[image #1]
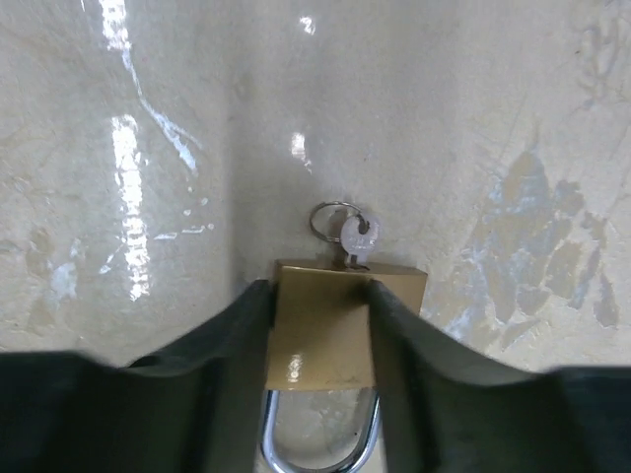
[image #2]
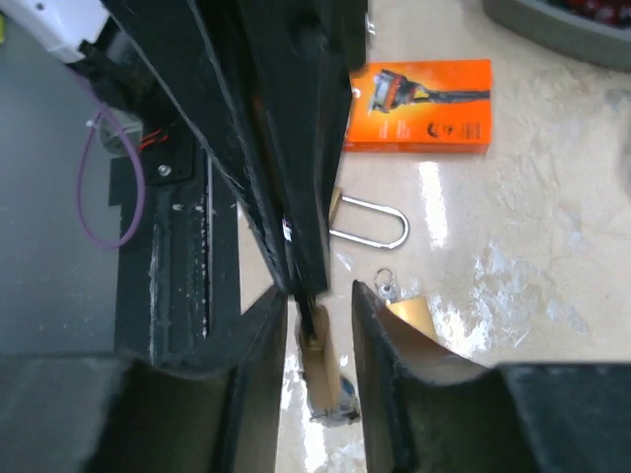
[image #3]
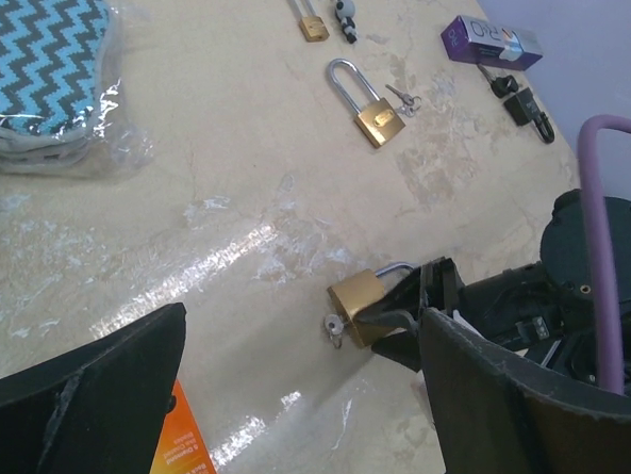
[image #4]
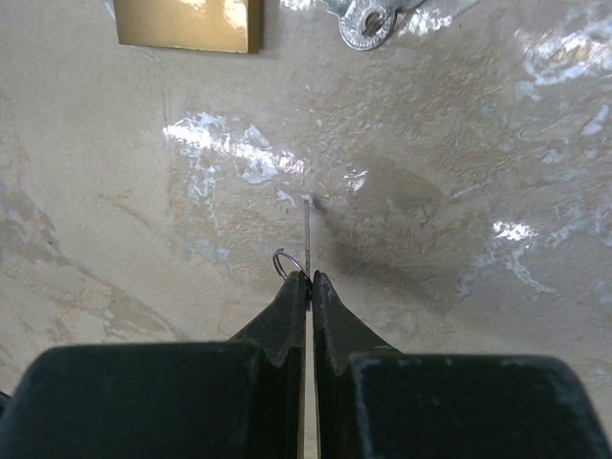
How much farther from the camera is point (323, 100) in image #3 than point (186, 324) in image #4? 10.4 inches
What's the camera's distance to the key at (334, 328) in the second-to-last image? about 15.6 inches
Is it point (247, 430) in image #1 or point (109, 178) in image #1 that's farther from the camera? point (109, 178) in image #1
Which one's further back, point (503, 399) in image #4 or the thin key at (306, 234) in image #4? the thin key at (306, 234) in image #4
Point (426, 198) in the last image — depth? about 5.5 inches
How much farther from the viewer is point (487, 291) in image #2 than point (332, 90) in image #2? about 10.2 inches
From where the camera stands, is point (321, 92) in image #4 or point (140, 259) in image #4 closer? point (321, 92) in image #4
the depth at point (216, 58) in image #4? about 5.8 inches
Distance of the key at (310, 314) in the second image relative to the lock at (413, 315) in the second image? about 10.3 inches
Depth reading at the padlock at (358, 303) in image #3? about 15.5 inches
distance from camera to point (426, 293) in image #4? about 6.2 inches
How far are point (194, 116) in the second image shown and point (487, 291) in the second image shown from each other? about 13.8 inches
